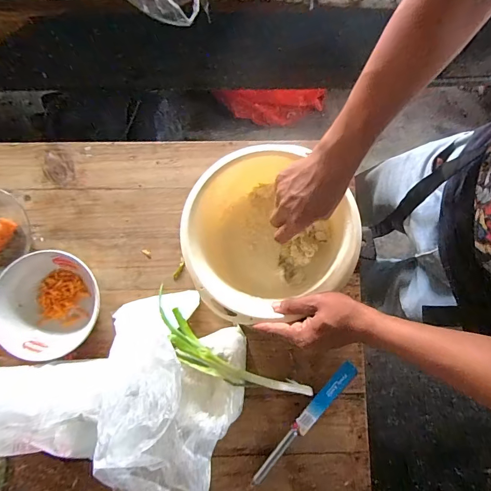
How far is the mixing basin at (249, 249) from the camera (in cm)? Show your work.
Edges: (270, 143), (270, 321)
Real size ≈ 27.0 cm
Size in pixels = 321 - 143 = 178 px
Focal length ≈ 360 px
Depth = focal length * real size / size in pixels = 360 * 27.0 / 178 = 54.6 cm
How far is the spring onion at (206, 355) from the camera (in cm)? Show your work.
Edges: (158, 297), (312, 397)
Real size ≈ 27.4 cm
Size in pixels = sqrt((312 - 158)^2 + (397 - 297)^2) = 184 px
Depth = focal length * real size / size in pixels = 360 * 27.4 / 184 = 53.6 cm
